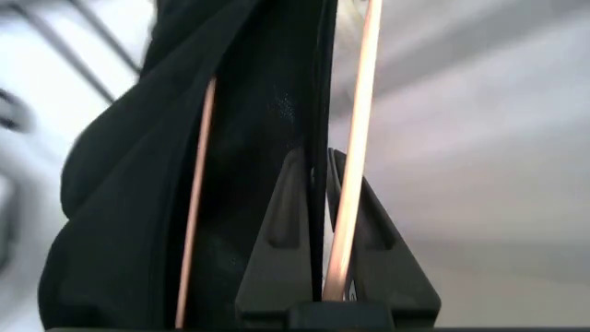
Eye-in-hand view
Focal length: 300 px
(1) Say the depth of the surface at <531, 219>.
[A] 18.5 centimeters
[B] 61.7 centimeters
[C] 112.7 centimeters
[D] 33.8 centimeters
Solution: C
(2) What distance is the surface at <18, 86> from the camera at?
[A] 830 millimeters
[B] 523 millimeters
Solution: A
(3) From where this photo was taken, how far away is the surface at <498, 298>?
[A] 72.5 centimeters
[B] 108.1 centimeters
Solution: B
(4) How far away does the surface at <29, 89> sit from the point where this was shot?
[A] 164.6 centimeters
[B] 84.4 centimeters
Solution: B
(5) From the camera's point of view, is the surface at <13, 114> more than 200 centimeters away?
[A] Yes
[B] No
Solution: B
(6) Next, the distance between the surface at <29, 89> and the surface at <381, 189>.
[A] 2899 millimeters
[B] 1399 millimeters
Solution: B
